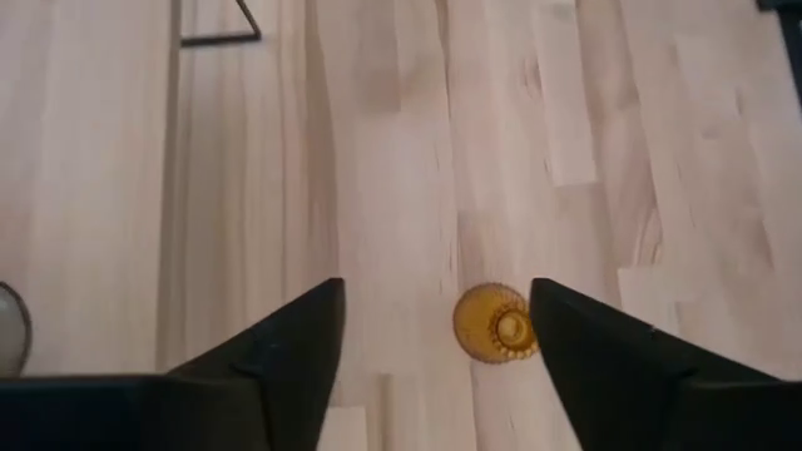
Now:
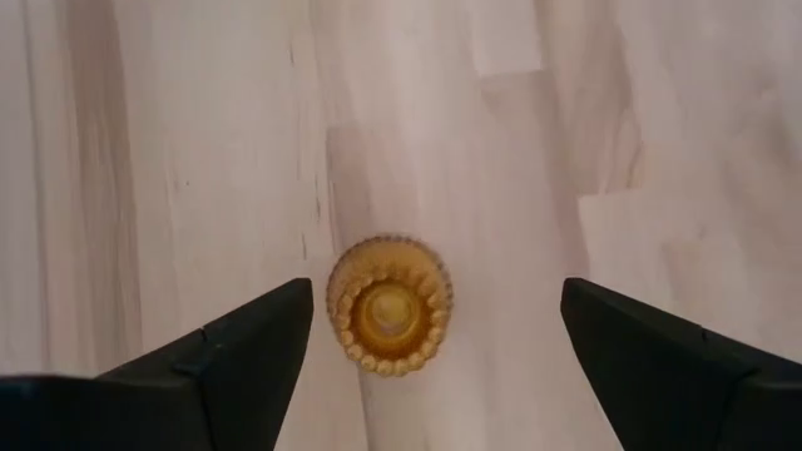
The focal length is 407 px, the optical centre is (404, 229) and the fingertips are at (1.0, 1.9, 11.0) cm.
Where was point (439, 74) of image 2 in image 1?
[530, 182]
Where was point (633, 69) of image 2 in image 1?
[658, 184]
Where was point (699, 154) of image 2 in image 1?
[702, 245]
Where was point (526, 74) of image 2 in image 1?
[586, 185]
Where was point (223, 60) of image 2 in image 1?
[395, 164]
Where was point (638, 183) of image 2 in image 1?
[659, 261]
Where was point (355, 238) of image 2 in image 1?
[472, 283]
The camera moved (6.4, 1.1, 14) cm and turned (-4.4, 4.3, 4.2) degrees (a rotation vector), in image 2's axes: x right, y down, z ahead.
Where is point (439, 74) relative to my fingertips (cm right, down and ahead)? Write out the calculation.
In image 1: (530, 182)
Lens distortion: small
Corrected for the turn = (530, 182) rotated by (4.4, -4.3, -4.2) degrees = (494, 143)
Disparity in y = 143 - 74 = 69 px
Pixels from centre = 143 - 229 = -86 px
Depth = (focal length * move down - pixels from centre * move ahead) / disparity = (407 * 1.1 - (-86) * 14) / 69 = (447.7 - (-1204)) / 69 = 1651.7 / 69 = 23.9 cm
Right of the camera = (x - centre x) * depth / focal length = (439 - 404) * 23.9 / 407 = 2.1 cm
Down from the camera = (y - centre y) * depth / focal length = (74 - 229) * 23.9 / 407 = -9.1 cm
Offset = (right, down, depth) - fingertips = (2.1, -9.1, 23.9) - (1.0, 1.9, 11.0) = (1.1, -11.0, 12.9) cm
Between the fingers? no
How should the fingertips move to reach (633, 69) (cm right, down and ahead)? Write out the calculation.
In image 1: (658, 184)
Lens distortion: small
Corrected for the turn = (658, 184) rotated by (4.4, -4.3, -4.2) degrees = (615, 138)
Disparity in y = 138 - 69 = 69 px
Pixels from centre = 138 - 229 = -91 px
Depth = (focal length * move down - pixels from centre * move ahead) / disparity = (407 * 1.1 - (-91) * 14) / 69 = (447.7 - (-1274)) / 69 = 1721.7 / 69 = 25.0 cm
Right of the camera ~ 14.3 cm
Down from the camera ~ -9.9 cm
Offset = (right, down, depth) - fingertips = (14.3, -9.9, 25.0) - (1.0, 1.9, 11.0) = (13.3, -11.8, 14.0) cm
Between the fingers? no
